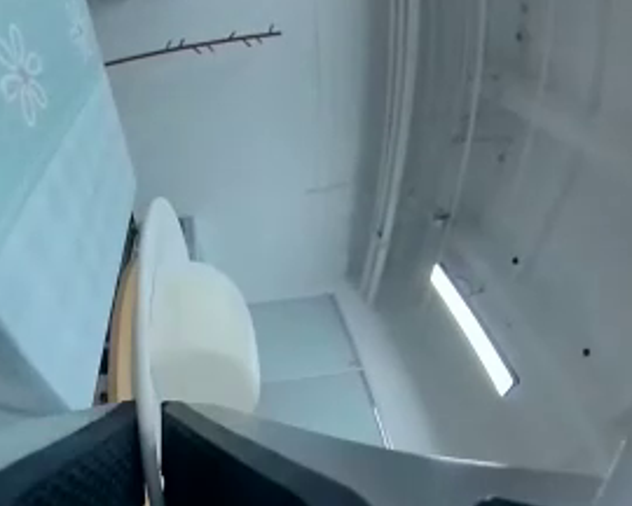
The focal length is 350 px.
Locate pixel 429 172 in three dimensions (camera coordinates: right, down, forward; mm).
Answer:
(1098, -740, 3577)

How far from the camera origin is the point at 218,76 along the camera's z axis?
264.8 cm

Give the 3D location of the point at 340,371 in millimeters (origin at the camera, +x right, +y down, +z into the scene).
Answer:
(281, 1156, 3653)

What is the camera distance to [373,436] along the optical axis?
126.07 inches

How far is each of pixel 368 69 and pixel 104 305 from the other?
3133mm

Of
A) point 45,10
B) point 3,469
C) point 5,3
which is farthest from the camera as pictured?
point 45,10

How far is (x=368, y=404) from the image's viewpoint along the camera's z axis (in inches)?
135.29

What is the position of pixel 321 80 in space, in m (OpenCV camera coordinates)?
(0.127, -1.453, 2.999)

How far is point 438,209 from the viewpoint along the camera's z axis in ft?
11.802

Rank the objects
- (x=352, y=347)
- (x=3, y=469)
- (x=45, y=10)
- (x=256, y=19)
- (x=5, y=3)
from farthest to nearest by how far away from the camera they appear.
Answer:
(x=352, y=347), (x=256, y=19), (x=45, y=10), (x=5, y=3), (x=3, y=469)

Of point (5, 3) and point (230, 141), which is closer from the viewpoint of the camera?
point (5, 3)

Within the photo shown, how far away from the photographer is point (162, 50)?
2.339 m

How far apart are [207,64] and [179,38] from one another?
30.7 centimetres

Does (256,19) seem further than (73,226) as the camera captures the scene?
Yes

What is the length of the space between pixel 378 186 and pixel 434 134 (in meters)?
0.773

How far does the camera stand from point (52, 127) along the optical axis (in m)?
0.424

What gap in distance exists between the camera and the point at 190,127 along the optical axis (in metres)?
2.815

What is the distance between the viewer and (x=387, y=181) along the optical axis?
345.2 cm

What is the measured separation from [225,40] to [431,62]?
1680mm

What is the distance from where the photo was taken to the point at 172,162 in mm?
2945

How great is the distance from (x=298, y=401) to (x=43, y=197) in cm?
329.4

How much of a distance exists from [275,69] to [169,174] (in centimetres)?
131.5
